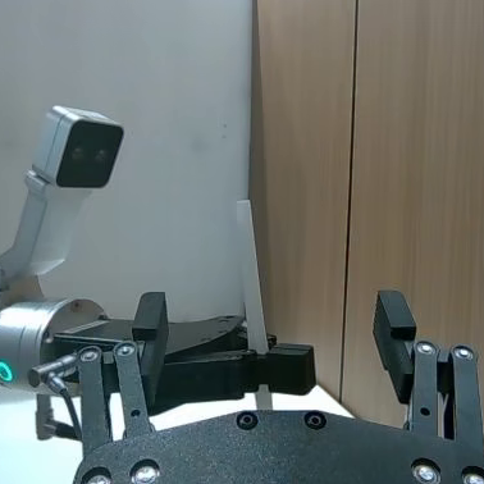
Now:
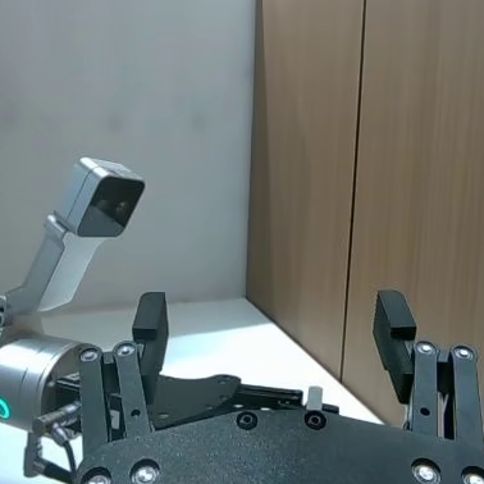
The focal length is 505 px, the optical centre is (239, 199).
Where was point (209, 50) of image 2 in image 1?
[207, 75]
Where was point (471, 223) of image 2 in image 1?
[463, 236]
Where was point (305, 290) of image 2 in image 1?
[303, 309]
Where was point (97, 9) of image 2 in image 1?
[98, 36]
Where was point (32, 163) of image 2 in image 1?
hidden
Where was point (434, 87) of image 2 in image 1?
[424, 104]
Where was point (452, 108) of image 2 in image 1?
[442, 123]
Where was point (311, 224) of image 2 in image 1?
[308, 244]
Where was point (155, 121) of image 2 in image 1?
[154, 143]
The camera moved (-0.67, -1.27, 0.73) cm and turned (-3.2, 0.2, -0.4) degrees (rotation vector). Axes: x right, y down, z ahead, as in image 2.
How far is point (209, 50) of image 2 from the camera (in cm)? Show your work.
In image 1: (207, 75)
Lens distortion: small
Corrected for the turn = (207, 75) rotated by (3.2, -0.2, 0.4) degrees = (206, 44)
Parallax in y = 44 - 50 = -6 px, too small to triangulate
Estimated depth ≈ 89.1 cm
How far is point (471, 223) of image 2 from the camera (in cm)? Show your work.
In image 1: (463, 236)
Lens distortion: small
Corrected for the turn = (463, 236) rotated by (3.2, -0.2, 0.4) degrees = (460, 209)
Parallax in y = 209 - 223 = -14 px
Pixels from centre = 209 - 199 = 10 px
Depth = (focal length * move down - pixels from centre * move ahead) / parallax = (505 * (-1.27) - 10 * 0.73) / (-14) = (-641.35 - 7.3) / (-14) = -648.65 / (-14) = 46.3 cm
